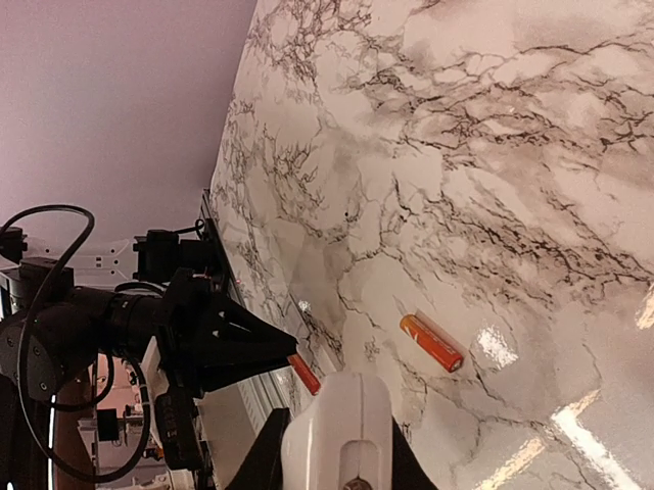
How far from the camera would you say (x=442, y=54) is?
17.8cm

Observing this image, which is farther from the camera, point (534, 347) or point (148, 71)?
point (148, 71)

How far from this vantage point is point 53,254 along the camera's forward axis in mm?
427

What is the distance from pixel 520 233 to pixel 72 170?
0.79 m

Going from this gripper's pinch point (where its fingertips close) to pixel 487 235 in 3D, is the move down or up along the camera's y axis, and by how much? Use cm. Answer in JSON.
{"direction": "up", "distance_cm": 5.5}

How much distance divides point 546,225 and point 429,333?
8.2cm

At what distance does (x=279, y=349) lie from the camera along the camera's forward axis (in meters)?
0.26

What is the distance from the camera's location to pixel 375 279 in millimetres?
229

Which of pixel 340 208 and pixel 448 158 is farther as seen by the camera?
pixel 340 208

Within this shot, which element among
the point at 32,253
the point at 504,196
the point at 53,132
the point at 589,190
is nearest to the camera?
the point at 589,190

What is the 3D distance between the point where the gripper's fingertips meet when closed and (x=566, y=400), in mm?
102

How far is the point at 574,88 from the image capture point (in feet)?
0.37

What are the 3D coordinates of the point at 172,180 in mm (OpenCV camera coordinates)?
(-323, -137, 724)

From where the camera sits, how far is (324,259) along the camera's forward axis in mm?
288

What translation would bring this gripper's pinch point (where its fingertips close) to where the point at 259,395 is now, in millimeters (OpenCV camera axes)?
(-78, 142, 319)

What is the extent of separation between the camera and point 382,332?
22.0 cm

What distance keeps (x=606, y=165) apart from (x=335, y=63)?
0.24 meters

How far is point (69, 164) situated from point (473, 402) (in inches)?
31.17

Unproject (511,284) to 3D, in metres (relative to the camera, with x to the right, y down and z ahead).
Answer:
(0.087, 0.019, 0.142)

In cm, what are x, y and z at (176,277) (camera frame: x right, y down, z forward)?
(-11.0, 2.7, 25.6)

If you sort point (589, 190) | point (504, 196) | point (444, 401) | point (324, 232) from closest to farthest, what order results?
1. point (589, 190)
2. point (504, 196)
3. point (444, 401)
4. point (324, 232)

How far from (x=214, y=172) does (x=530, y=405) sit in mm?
673

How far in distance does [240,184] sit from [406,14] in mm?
362

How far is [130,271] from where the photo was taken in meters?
0.51

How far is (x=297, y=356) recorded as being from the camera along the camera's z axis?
0.27 metres

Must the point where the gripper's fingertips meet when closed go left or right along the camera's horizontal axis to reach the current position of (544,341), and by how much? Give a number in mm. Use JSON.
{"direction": "right", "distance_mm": 93}
